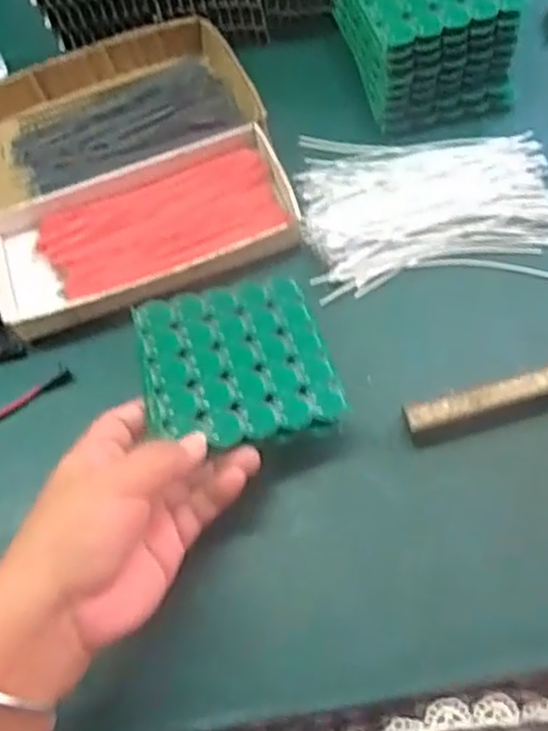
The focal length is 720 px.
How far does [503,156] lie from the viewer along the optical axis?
0.460m

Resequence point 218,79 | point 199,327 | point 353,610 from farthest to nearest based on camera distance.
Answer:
1. point 218,79
2. point 199,327
3. point 353,610

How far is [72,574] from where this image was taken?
0.303m

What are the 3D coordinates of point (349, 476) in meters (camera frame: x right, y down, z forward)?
(0.041, 0.060, 0.384)

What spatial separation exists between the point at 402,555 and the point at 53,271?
282mm

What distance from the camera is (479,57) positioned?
1.549 feet

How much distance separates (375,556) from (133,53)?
1.312 feet

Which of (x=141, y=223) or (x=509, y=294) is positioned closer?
(x=509, y=294)

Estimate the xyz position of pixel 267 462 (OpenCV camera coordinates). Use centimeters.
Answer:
(-0.3, 5.3, 39.0)

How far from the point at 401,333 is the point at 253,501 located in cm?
13.2

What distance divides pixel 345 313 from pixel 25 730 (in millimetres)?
268

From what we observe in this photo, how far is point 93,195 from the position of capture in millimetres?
500

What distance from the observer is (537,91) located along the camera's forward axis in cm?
50.0

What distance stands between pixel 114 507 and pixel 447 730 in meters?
0.187

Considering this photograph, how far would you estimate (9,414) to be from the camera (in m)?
0.443

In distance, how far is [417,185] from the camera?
0.460 m

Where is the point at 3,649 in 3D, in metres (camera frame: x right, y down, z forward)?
(-0.103, 0.110, 0.283)

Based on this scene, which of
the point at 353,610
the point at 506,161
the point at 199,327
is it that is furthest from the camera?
the point at 506,161

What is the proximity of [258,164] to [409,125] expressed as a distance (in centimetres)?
10.4

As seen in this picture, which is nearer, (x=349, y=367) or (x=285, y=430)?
(x=285, y=430)

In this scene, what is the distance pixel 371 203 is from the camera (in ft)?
1.512

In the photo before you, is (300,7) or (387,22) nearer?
(387,22)

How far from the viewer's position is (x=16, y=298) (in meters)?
0.466
